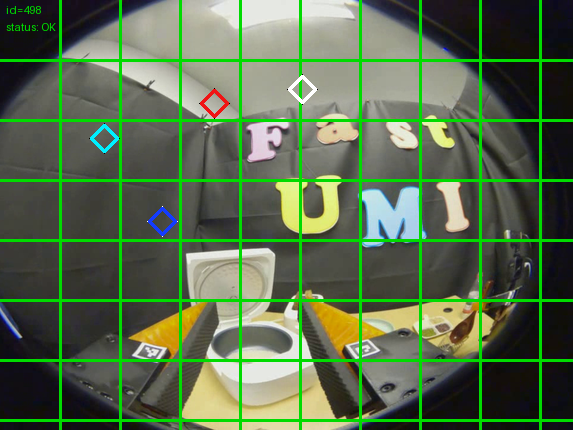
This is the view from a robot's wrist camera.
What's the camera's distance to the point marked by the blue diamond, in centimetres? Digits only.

87.3

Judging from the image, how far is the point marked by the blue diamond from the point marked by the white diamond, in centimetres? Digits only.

273.1

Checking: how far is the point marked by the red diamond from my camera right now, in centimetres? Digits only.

231.6

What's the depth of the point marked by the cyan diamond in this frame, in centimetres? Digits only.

50.7

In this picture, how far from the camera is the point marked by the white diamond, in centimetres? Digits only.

224.0

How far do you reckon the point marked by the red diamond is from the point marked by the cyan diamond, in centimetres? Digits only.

238.9

